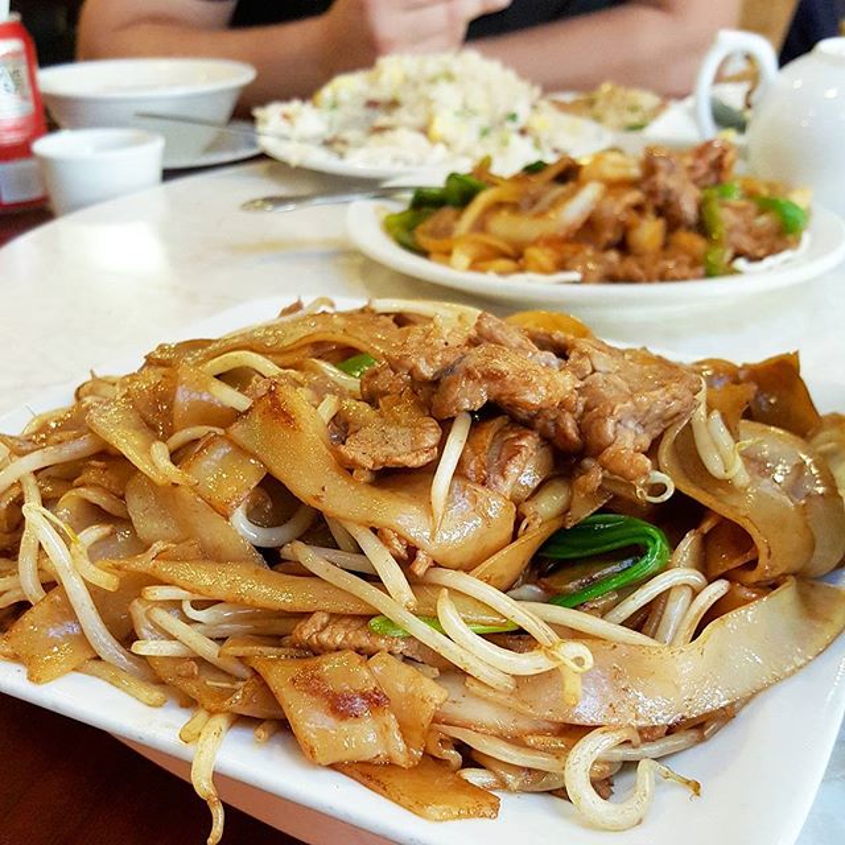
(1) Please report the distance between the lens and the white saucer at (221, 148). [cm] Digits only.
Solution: 120.1
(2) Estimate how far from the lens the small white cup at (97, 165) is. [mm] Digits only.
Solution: 1043
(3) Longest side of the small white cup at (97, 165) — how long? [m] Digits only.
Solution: 0.087
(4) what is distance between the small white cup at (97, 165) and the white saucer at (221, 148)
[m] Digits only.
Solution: 0.176
